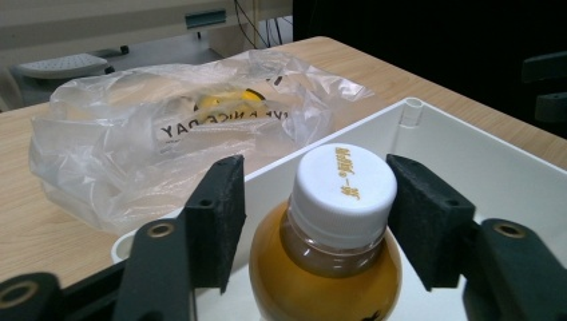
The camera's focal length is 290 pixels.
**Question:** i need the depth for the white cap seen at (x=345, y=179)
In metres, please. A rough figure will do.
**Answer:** 0.08 metres.

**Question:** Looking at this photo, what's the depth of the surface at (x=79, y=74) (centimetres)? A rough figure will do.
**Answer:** Its depth is about 158 centimetres.

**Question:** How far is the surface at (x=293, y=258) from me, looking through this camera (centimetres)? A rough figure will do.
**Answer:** Roughly 9 centimetres.

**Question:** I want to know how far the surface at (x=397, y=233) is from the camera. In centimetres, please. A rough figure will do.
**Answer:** Depth: 9 centimetres.

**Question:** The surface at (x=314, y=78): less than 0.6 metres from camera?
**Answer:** yes

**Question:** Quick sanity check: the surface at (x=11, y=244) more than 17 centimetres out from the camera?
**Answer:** yes

